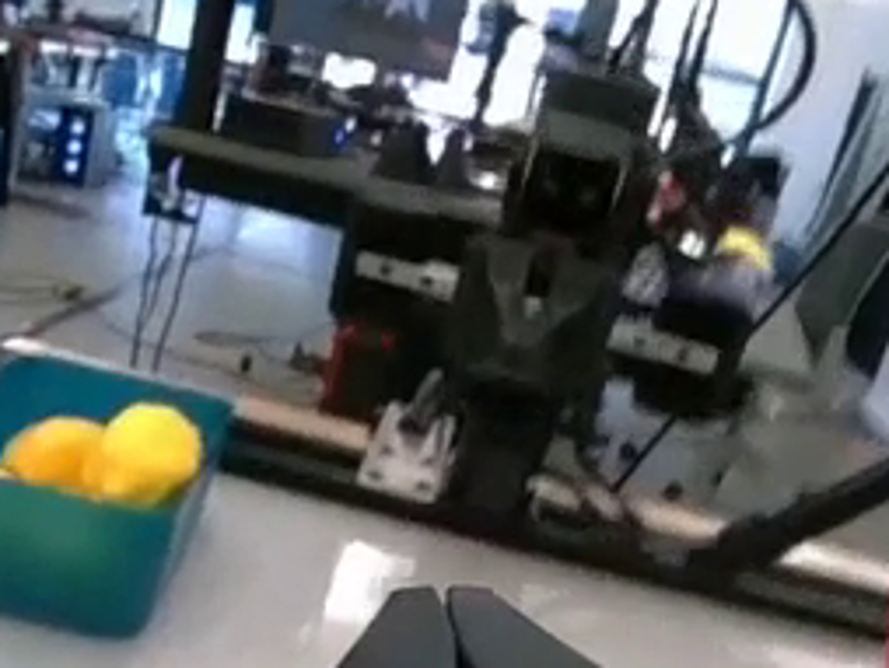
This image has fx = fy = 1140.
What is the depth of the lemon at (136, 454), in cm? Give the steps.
Physical size: about 4.2 cm
Edges: (108, 426), (172, 490)
Size in pixels = sqrt((172 - 108)^2 + (490 - 426)^2) = 91 px
Distance from the camera = focal length * physical size / size in pixels = 1140 * 4.2 / 91 = 52.6 cm
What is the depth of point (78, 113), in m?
4.955
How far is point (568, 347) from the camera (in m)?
0.510
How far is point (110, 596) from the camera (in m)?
0.491
